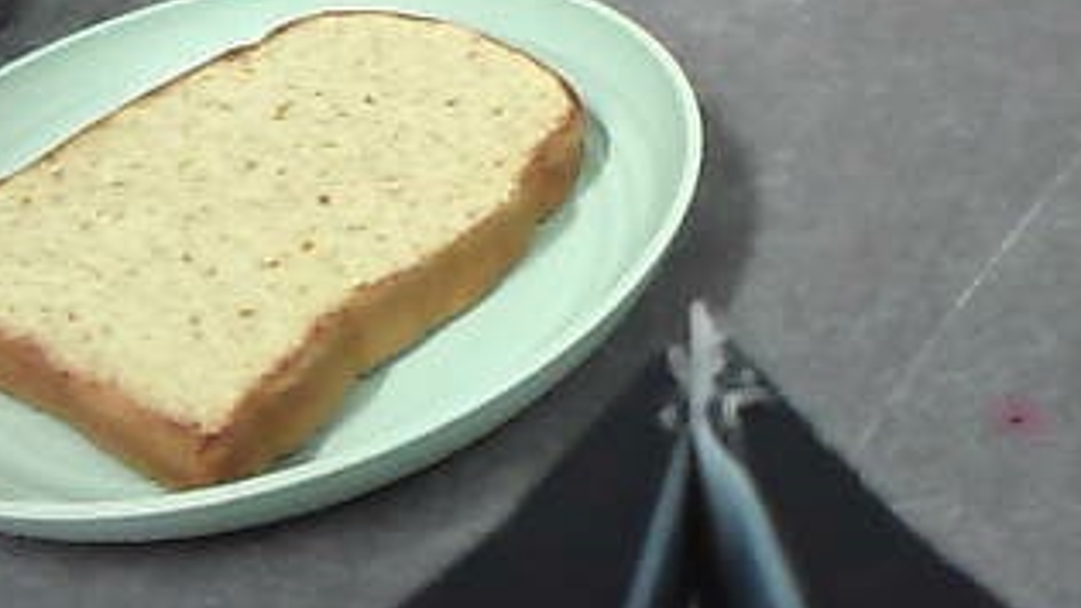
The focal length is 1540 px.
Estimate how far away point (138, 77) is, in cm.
41.1
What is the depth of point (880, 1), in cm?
44.4
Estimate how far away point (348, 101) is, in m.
0.379
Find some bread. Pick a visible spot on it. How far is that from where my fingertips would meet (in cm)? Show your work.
Where the fingertips would meet: pixel (698, 386), depth: about 13.4 cm
Bread: pixel (180, 283), depth: about 32.4 cm
Forward = object depth - fingertip depth = 32.4 - 13.4 = 19.0 cm
Right of the fingertips: about -10.9 cm
Down from the fingertips: about 1.5 cm
Total distance = sqrt(forward^2 + right^2 + down^2) = sqrt(19.0^2 + (-10.9)^2 + 1.5^2) = 22.0 cm
